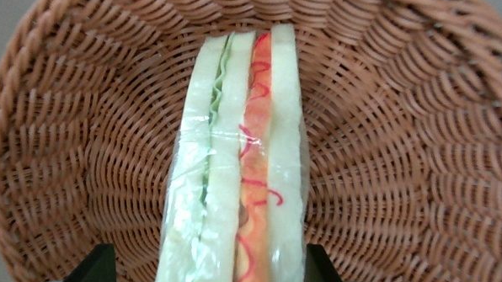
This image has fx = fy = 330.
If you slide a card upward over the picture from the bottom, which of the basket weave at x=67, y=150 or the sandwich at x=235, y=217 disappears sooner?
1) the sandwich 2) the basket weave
1
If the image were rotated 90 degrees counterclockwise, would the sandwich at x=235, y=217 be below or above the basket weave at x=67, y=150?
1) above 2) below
1
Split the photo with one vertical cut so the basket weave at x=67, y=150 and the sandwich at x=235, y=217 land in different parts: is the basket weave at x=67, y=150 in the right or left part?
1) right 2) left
2
